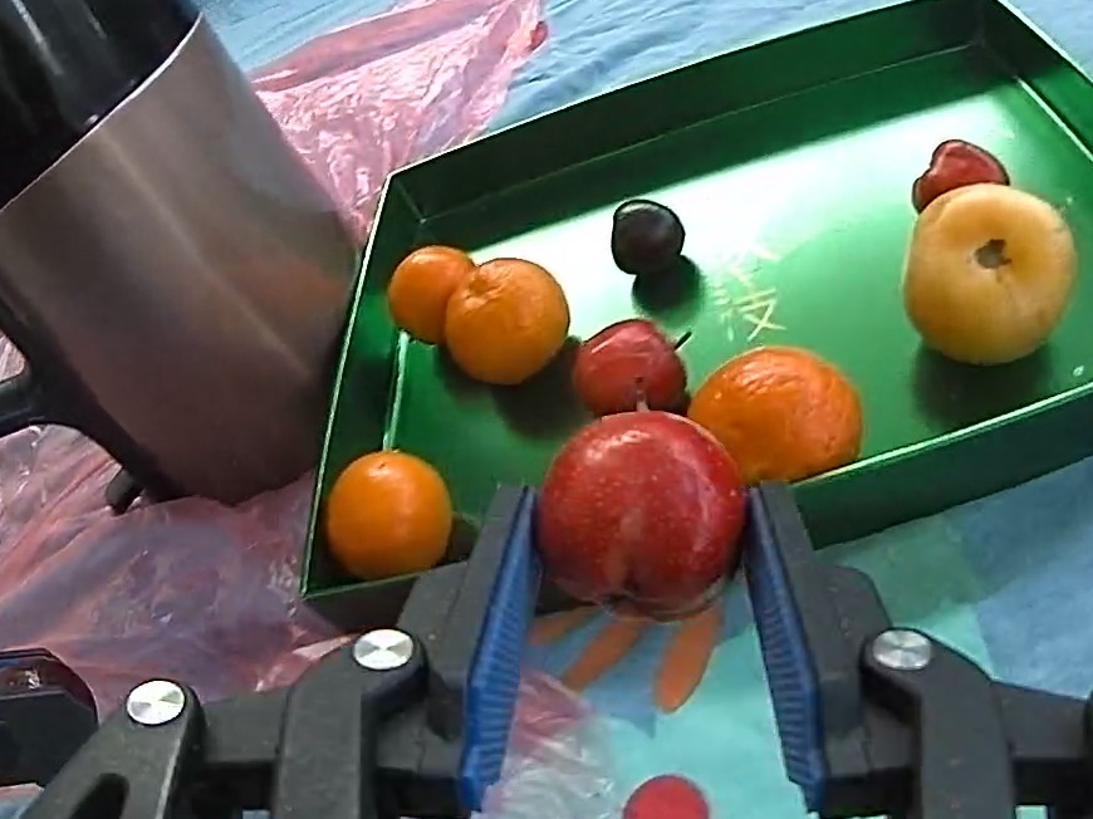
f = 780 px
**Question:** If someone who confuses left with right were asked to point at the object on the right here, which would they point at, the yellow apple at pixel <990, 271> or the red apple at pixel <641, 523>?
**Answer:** The red apple.

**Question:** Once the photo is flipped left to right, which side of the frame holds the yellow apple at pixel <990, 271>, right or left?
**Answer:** Left.

